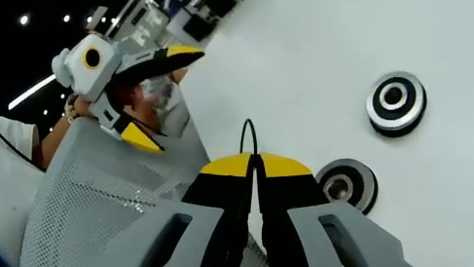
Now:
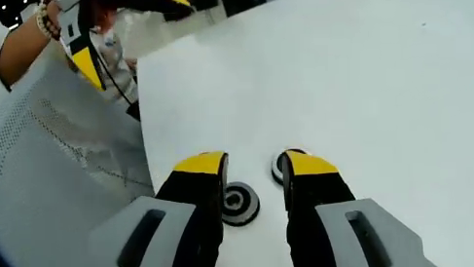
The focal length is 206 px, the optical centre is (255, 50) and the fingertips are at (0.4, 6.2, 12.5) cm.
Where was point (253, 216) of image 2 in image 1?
[373, 200]
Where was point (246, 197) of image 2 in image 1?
[354, 178]
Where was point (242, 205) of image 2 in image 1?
[352, 191]
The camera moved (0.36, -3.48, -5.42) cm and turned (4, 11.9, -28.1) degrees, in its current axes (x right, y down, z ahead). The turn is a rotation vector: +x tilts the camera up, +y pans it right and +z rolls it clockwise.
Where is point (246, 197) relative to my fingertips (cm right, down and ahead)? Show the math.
In image 1: (354, 178)
Lens distortion: too large to triangulate
Estimated depth ≈ 14.7 cm
Right of the camera ≈ -0.8 cm
Down from the camera ≈ 12.8 cm
From the fingertips = (right, down, depth) - fingertips = (-0.8, 12.8, 14.7) - (0.4, 6.2, 12.5) = (-1.2, 6.6, 2.2) cm
Would the fingertips close on that exact spot? no
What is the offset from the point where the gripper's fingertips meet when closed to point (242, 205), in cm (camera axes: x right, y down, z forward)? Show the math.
In image 1: (352, 191)
Lens distortion: too large to triangulate
Estimated depth ≈ 14.0 cm
Right of the camera ≈ -1.1 cm
Down from the camera ≈ 13.2 cm
From the fingertips = (right, down, depth) - fingertips = (-1.1, 13.2, 14.0) - (0.4, 6.2, 12.5) = (-1.5, 7.0, 1.5) cm
Would the fingertips close on that exact spot? no
